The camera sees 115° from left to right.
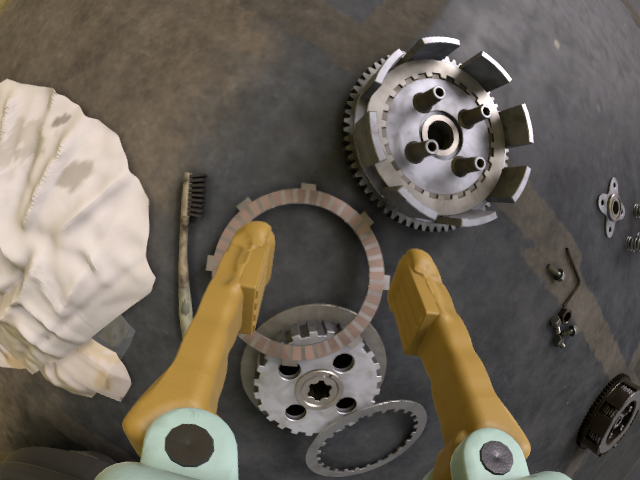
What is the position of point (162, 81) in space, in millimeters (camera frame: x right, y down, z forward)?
(-112, -113, 189)

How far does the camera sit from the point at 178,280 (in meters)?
0.208

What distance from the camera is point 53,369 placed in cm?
19.0

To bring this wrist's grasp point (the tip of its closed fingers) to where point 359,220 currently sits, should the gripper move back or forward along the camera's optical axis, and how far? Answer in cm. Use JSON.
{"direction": "forward", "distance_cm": 7.4}

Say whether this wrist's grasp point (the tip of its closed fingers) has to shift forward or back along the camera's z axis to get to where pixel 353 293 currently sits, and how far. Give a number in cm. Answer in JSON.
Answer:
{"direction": "forward", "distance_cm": 9.0}

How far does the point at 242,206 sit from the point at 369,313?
108 mm

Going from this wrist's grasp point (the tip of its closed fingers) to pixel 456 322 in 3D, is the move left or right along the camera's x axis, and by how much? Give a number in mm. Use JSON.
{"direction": "right", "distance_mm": 40}

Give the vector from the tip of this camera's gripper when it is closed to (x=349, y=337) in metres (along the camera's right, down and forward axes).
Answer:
(0.013, 0.051, 0.063)

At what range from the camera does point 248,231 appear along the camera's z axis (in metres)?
0.119

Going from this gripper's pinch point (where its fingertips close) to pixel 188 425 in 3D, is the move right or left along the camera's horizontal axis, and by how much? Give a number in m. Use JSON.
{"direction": "left", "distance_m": 0.031}

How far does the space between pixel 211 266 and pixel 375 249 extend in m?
0.107

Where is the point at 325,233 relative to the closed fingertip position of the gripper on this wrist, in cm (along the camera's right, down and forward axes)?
(-0.2, -1.6, 8.2)

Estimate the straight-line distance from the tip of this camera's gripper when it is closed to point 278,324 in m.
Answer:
0.101

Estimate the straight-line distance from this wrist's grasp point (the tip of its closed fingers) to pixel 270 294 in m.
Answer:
0.095

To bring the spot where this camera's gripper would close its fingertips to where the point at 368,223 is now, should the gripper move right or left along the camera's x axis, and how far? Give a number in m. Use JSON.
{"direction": "right", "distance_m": 0.026}

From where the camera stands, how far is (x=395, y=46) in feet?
0.679

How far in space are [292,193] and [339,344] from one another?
10.3 cm

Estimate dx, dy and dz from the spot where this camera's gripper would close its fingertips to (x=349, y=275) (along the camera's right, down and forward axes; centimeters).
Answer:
(1.5, 1.3, 8.8)

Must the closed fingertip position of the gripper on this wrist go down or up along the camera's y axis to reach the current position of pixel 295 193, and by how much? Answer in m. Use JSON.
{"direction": "up", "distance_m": 0.042}

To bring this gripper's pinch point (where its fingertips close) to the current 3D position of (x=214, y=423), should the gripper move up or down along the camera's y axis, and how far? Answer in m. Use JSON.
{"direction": "down", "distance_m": 0.023}
